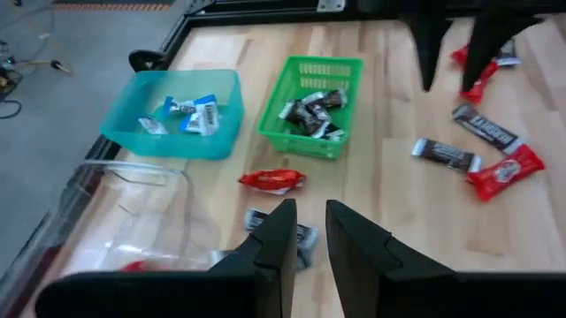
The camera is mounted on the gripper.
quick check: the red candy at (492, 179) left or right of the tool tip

Right.

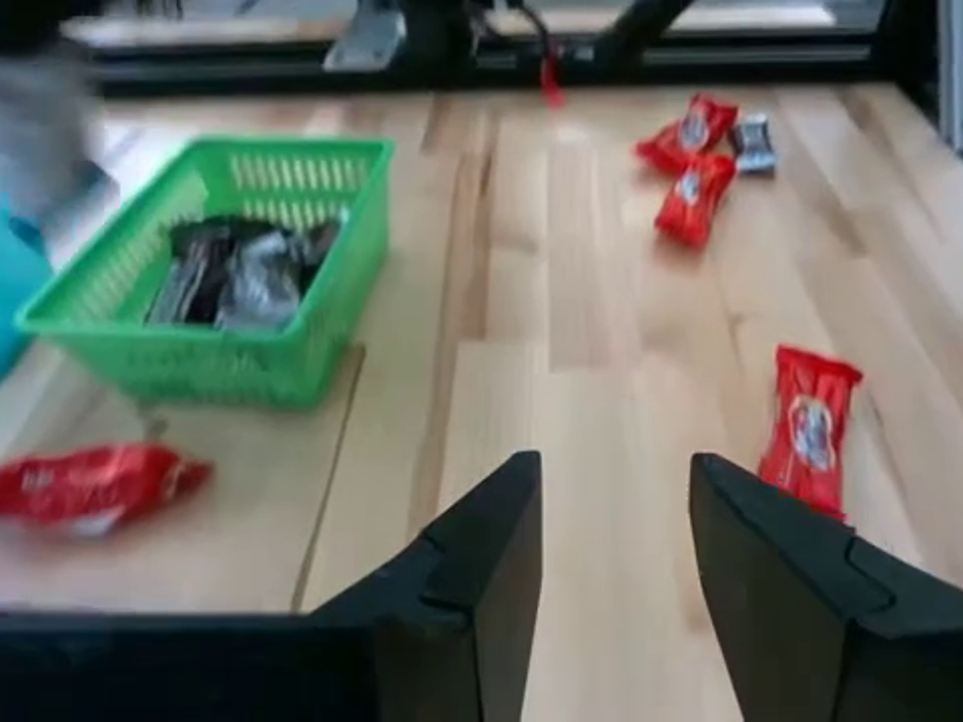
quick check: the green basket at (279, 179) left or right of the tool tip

Left.

